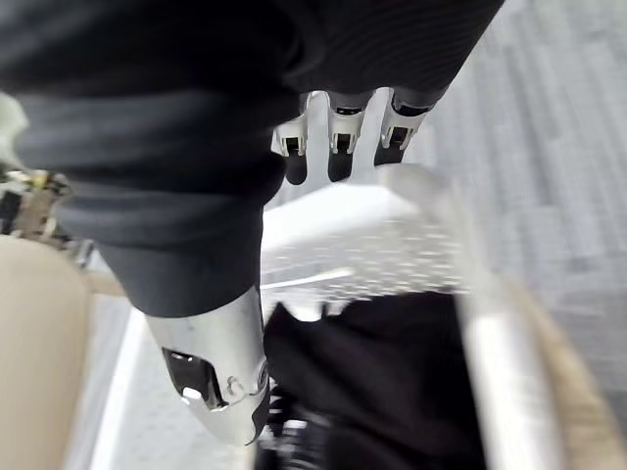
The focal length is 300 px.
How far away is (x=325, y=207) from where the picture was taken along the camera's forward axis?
0.433ft

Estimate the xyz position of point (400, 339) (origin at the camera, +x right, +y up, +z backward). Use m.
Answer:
(0.063, -0.063, -0.197)

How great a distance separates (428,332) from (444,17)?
0.572ft

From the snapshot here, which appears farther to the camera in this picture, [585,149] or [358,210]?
[585,149]

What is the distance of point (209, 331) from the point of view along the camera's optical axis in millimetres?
67

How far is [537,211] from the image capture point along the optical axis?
0.555 metres

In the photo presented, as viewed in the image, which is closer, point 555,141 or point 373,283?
point 373,283

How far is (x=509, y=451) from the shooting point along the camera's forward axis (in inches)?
4.84

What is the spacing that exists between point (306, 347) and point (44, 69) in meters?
0.215

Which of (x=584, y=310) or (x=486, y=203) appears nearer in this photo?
(x=584, y=310)

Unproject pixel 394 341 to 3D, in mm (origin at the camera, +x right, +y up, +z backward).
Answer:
(60, -65, -198)

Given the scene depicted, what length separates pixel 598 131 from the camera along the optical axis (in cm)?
53.6

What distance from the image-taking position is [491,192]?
62.8 centimetres

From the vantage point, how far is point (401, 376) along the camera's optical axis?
17.9 cm

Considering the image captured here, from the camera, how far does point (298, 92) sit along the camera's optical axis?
0.196 ft

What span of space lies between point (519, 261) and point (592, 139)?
0.870 feet

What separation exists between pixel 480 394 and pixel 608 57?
808 millimetres

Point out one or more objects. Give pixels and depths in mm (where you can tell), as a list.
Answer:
- basket wall (363, 255): 157 mm
- clothes (381, 383)
